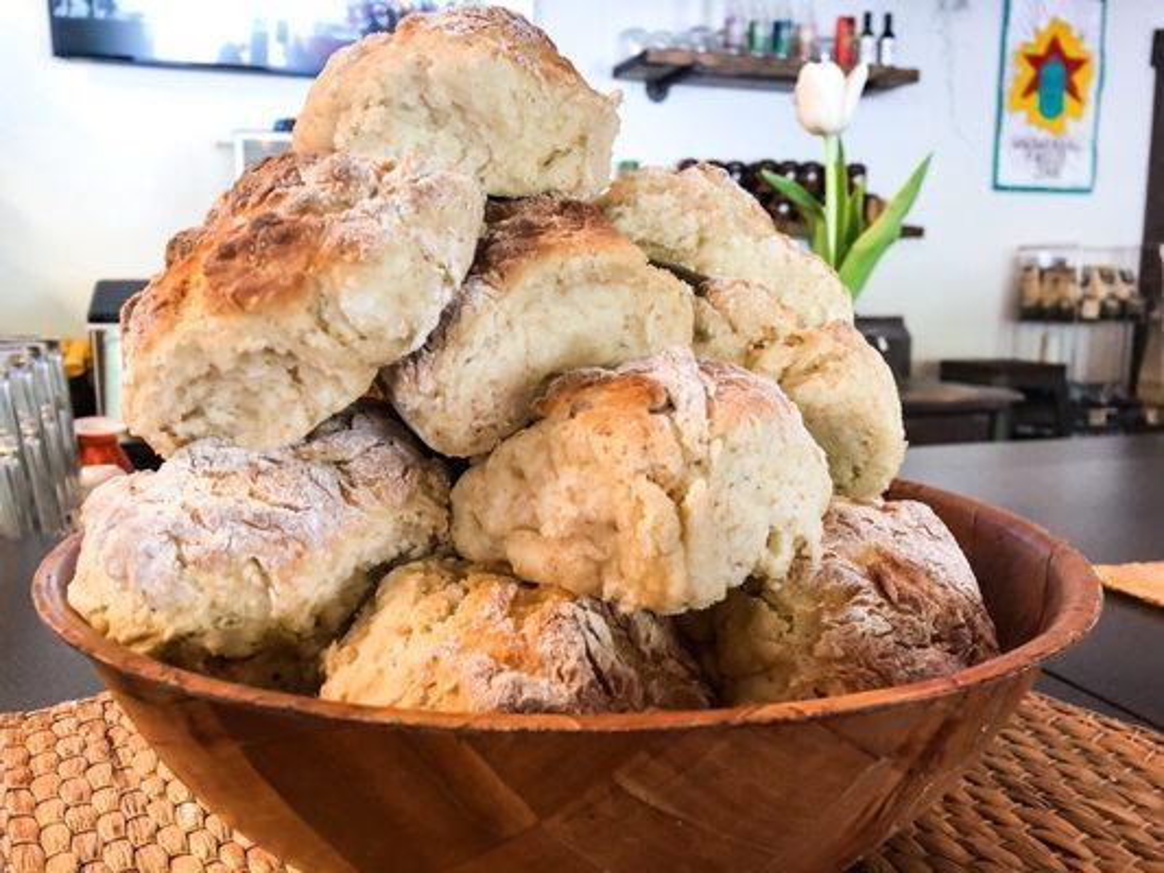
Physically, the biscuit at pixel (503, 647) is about 3.7 in in length.
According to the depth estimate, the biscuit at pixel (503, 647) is 17.3 in from the camera.
